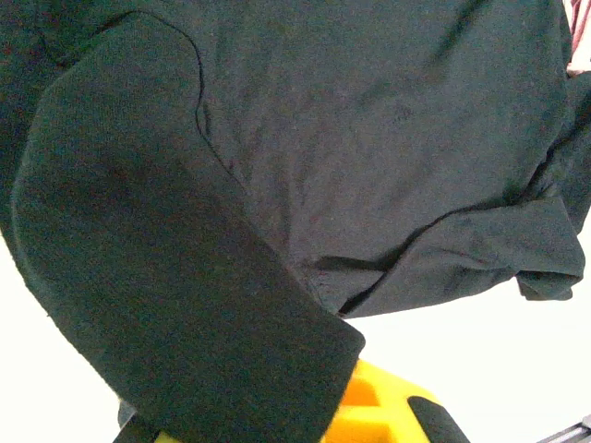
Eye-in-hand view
The spot at pixel (547, 391) lies at roughly 17 in from the camera.
The depth of the spot at pixel (527, 209) is 13 in.
The spot at pixel (568, 355) lies at roughly 19 in from the camera.
Straight-line distance, the spot at pixel (119, 171) to the spot at pixel (448, 37): 11 in.
